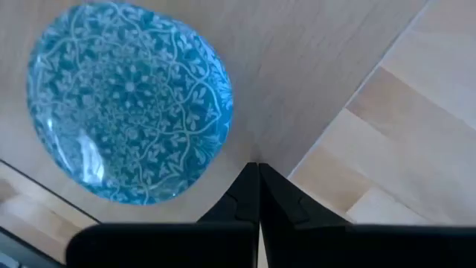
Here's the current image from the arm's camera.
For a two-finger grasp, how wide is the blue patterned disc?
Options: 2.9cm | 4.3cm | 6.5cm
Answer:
6.5cm
